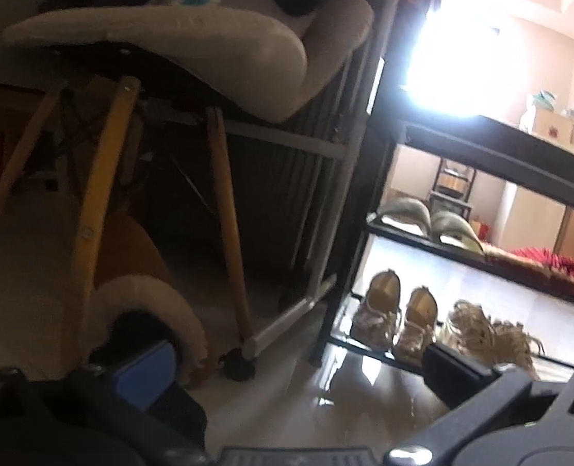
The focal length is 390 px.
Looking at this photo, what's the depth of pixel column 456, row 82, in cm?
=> 301.8 centimeters
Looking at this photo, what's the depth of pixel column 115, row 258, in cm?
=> 44.1 centimeters
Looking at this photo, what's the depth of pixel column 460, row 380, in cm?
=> 10.3 centimeters
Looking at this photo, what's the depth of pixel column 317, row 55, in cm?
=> 58.1 centimeters
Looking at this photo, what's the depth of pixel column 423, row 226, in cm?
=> 64.7 centimeters
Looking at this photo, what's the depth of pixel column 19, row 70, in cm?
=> 51.3 centimeters
